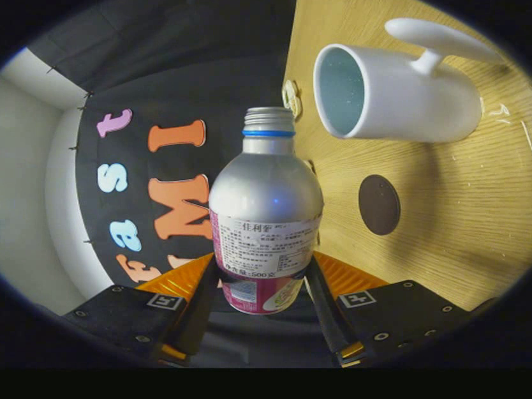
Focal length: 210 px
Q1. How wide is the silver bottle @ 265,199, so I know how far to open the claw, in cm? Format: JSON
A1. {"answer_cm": 5.8}

